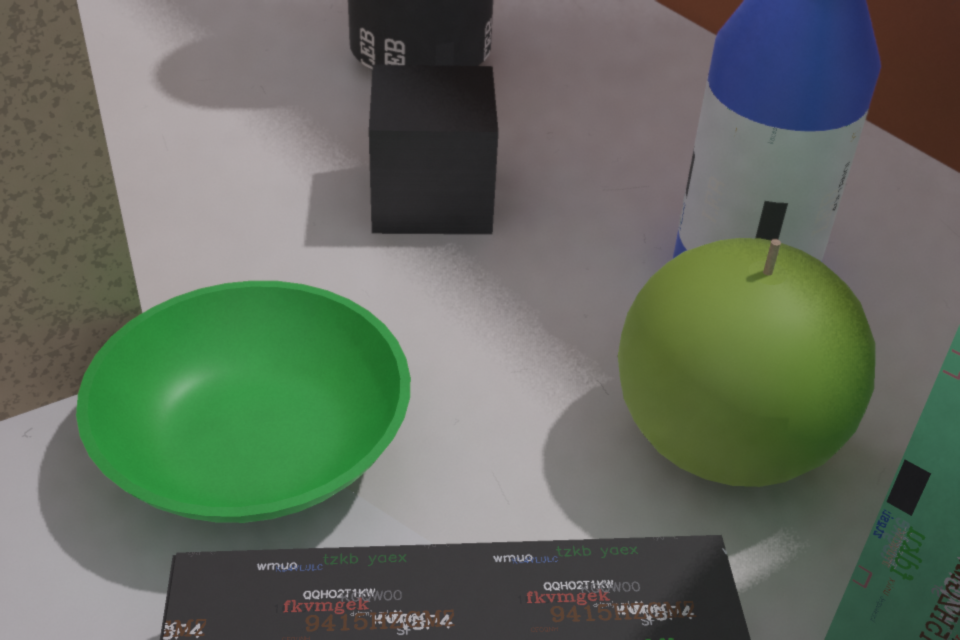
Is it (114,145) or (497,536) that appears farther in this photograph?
(114,145)

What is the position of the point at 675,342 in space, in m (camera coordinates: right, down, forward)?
(0.051, 0.006, 0.302)

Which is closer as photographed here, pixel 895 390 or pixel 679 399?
pixel 679 399

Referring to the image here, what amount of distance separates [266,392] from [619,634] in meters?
0.139

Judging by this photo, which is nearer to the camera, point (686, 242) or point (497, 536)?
point (497, 536)

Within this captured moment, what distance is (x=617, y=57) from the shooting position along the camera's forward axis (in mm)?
519

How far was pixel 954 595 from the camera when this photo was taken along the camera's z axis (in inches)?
10.09

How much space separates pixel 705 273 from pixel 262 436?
0.135 m

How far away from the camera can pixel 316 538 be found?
315 millimetres

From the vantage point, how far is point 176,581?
26.8 centimetres

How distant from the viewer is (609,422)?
1.157 feet

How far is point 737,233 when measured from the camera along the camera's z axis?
0.371 m

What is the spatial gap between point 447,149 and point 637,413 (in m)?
0.125

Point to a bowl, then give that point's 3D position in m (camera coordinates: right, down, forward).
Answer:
[243,400], at (-0.071, 0.024, 0.347)

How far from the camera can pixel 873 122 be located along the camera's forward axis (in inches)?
23.11

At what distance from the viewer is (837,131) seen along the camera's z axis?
0.345 metres

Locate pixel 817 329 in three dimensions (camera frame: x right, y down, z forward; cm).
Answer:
(8.7, 0.2, 29.7)

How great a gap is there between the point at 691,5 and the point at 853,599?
45.3cm
